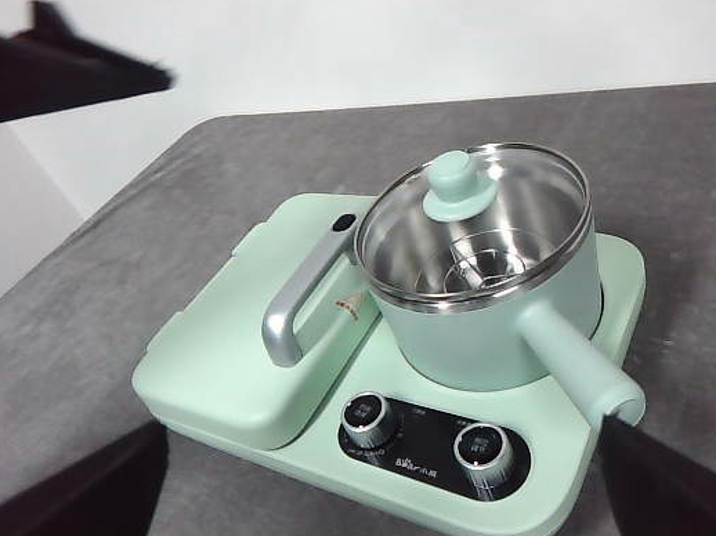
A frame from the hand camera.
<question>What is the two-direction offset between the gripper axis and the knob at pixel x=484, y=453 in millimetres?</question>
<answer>right: 59 mm / down: 149 mm</answer>
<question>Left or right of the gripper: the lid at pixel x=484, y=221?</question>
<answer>right</answer>
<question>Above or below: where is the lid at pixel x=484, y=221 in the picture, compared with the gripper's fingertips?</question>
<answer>above</answer>
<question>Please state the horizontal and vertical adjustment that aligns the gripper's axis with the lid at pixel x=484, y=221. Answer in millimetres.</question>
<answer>right: 67 mm / down: 36 mm</answer>
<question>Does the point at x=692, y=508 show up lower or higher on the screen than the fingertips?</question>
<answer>lower</answer>
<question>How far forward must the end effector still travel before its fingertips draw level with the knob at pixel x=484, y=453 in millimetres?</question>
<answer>201 mm</answer>
